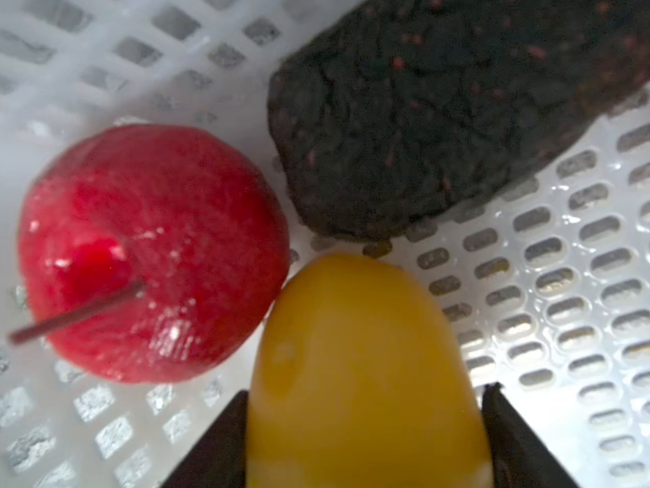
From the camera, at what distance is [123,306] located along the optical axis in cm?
7.9

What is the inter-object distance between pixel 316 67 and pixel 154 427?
0.108 m

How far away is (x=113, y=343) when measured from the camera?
8.2 cm

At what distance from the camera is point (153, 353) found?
8.2 cm

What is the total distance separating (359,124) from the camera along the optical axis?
58 mm

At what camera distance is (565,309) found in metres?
0.101

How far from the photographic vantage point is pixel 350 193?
0.064 meters

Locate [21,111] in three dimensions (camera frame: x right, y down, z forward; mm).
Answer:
(-61, -26, 77)

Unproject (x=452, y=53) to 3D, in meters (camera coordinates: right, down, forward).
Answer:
(0.021, -0.029, 0.051)

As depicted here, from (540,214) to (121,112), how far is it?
0.373ft

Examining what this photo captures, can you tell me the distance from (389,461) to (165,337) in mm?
52

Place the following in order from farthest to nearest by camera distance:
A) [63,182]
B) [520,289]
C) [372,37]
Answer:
1. [520,289]
2. [63,182]
3. [372,37]

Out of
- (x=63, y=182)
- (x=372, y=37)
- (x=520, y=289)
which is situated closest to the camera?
(x=372, y=37)

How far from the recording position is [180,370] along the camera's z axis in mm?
87

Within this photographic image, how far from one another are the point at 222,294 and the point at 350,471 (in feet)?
0.140

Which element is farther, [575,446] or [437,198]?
[575,446]

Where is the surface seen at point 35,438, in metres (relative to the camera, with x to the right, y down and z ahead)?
(-0.068, 0.043, 0.096)

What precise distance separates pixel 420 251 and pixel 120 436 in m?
0.098

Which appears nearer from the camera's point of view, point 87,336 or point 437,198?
point 437,198

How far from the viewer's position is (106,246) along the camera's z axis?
7.6cm

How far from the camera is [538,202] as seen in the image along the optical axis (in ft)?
0.310

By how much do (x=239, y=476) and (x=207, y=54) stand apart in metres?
0.088

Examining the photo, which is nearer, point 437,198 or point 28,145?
point 437,198
